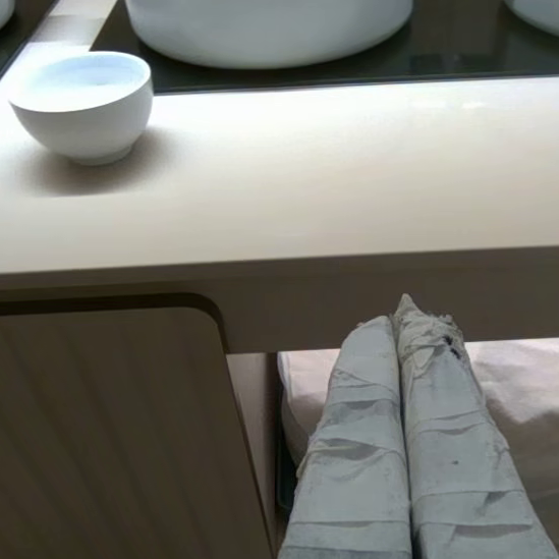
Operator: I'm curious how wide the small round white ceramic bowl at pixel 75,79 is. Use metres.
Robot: About 0.100 metres
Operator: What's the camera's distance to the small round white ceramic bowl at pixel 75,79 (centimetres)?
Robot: About 54.7 centimetres
